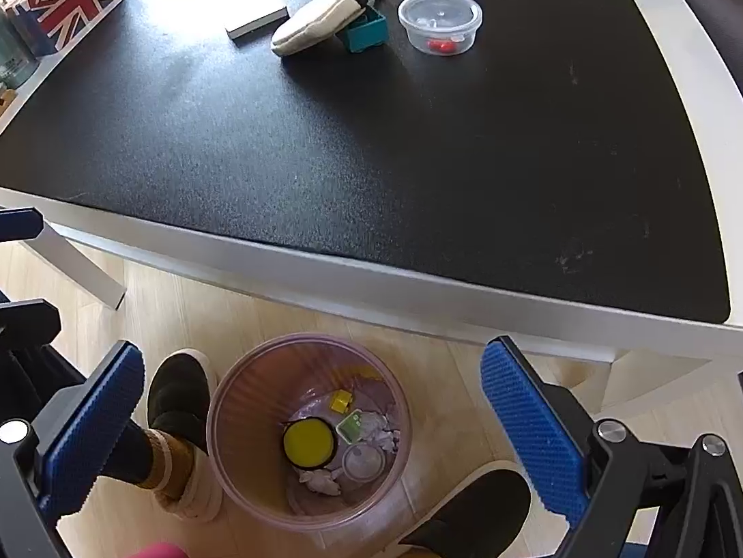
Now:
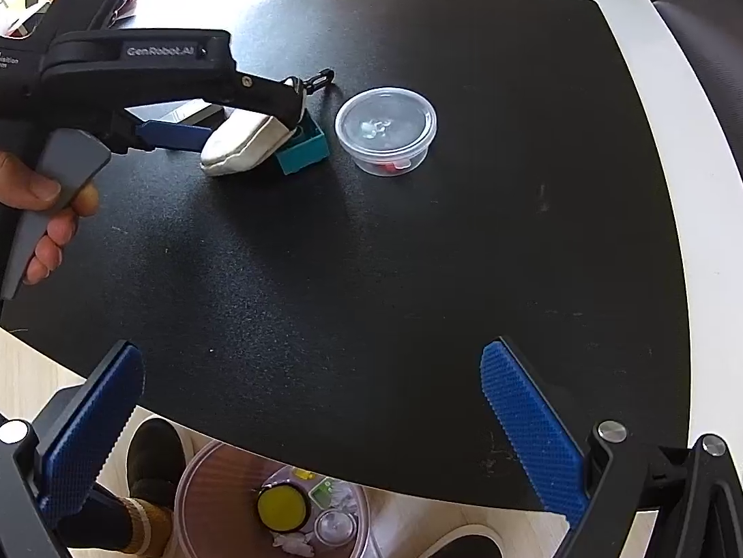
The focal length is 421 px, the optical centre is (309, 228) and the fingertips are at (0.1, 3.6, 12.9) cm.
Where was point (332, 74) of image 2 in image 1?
out of view
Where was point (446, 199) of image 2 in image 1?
[493, 72]
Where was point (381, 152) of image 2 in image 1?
[438, 29]
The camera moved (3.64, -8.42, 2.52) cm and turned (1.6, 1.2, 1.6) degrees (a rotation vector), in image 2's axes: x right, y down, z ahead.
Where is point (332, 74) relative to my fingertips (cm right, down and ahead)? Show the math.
In image 1: out of view, so can't triangulate
Depth ≈ 30.6 cm
Right of the camera ≈ 1.8 cm
Down from the camera ≈ -11.8 cm
Offset = (right, down, depth) - fingertips = (1.8, -11.8, 30.6) - (0.1, 3.6, 12.9) = (1.7, -15.4, 17.7) cm
Between the fingers? no
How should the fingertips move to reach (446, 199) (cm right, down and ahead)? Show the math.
In image 1: (493, 72)
Lens distortion: too large to triangulate
Depth ≈ 22.9 cm
Right of the camera ≈ 7.7 cm
Down from the camera ≈ -1.6 cm
Offset = (right, down, depth) - fingertips = (7.7, -1.6, 22.9) - (0.1, 3.6, 12.9) = (7.6, -5.2, 10.0) cm
Between the fingers? no
